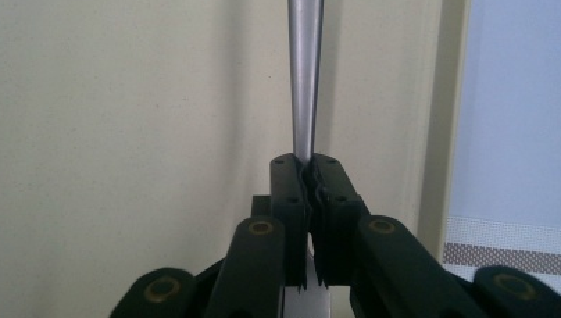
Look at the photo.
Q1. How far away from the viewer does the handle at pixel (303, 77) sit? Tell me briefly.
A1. Approximately 8.4 centimeters.

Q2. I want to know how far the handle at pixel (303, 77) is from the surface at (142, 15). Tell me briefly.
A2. 10.9 centimeters or so.

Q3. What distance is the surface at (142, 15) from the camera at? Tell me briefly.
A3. 14.7 centimeters, roughly.

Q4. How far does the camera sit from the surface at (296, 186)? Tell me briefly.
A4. About 8.2 centimeters from the camera.

